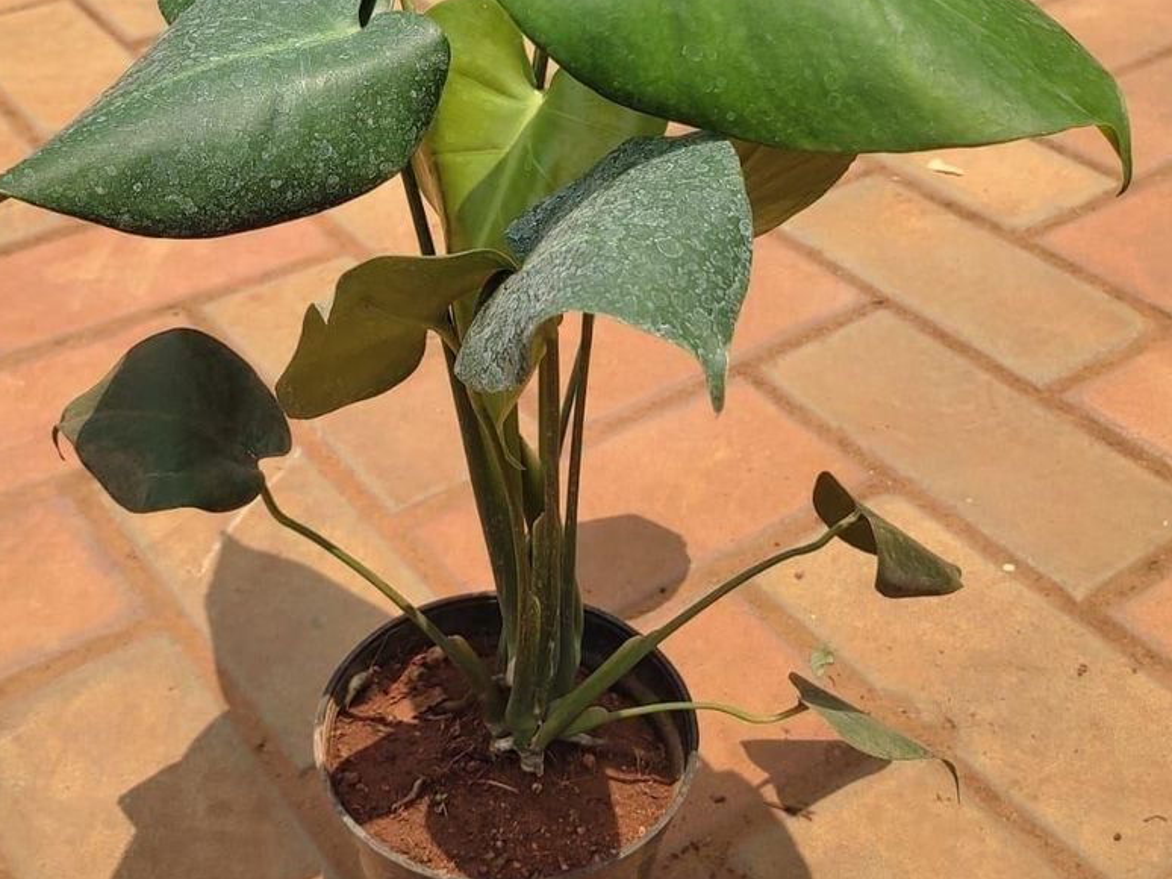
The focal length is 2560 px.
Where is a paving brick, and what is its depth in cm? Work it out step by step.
Location: (986, 450)
Endpoints: (797, 347), (1160, 546)
Span in the image = √((1160 − 797)² + (546 − 347)²) = 414 px
Physical span ≈ 18.9 cm
Distance = focal length × physical span / span in the image = 2560 × 18.9 / 414 = 116.9 cm
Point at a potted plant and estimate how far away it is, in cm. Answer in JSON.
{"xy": [520, 243], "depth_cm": 69.9}
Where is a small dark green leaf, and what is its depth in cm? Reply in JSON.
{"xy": [243, 111], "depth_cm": 66.3}
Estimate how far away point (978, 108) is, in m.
0.662
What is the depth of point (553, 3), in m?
0.674
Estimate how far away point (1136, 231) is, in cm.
133.7
